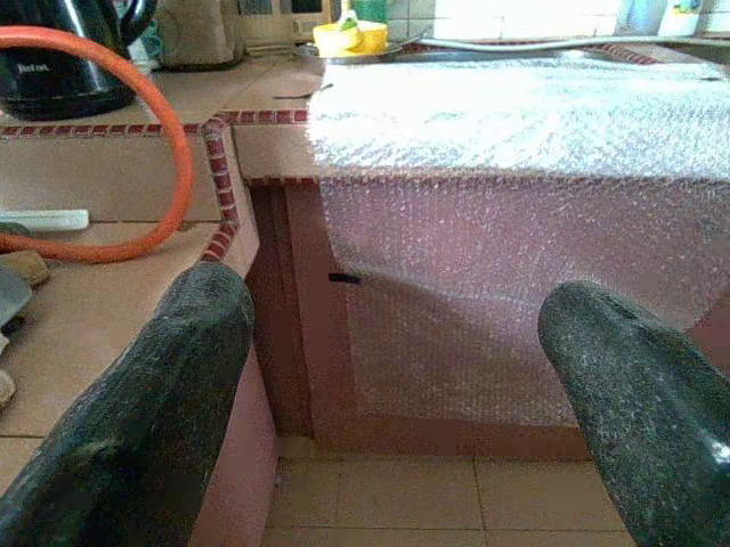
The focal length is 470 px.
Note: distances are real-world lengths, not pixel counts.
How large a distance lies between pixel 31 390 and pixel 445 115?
0.429m

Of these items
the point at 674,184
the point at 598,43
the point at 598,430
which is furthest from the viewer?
the point at 598,43

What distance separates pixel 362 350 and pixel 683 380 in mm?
686

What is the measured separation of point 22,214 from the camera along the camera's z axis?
1.688 feet

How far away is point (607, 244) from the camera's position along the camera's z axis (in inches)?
21.70

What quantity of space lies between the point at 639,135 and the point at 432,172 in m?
0.212

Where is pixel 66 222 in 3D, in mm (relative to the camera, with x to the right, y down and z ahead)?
(-334, -58, 514)

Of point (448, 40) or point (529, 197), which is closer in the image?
point (529, 197)

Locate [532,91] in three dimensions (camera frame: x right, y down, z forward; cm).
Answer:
(17.5, -19.5, 49.1)

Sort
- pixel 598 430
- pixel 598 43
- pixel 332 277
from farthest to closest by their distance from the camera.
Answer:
pixel 598 43
pixel 332 277
pixel 598 430

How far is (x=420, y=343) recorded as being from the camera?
2.358 feet

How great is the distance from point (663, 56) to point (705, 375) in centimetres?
89.8

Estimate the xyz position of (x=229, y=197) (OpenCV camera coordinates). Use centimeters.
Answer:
(-15.6, -8.8, 52.9)

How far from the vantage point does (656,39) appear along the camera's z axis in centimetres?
85.5

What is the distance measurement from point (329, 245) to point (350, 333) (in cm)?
15.6

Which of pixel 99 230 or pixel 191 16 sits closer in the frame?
pixel 99 230

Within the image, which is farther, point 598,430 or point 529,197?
point 529,197

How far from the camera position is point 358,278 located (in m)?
0.670

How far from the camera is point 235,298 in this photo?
0.091 m

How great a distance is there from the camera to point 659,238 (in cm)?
53.7

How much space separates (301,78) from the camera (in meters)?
0.673

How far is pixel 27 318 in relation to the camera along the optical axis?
385 millimetres

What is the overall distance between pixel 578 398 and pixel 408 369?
0.674 meters
